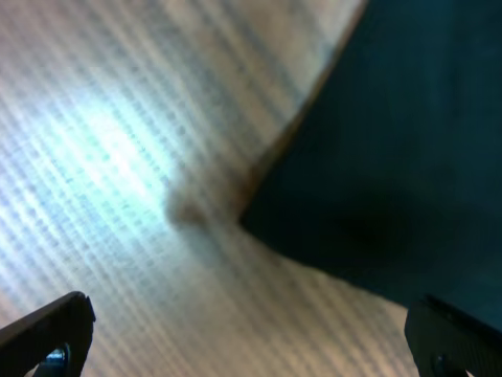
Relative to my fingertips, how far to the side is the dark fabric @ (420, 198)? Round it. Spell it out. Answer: two inches right
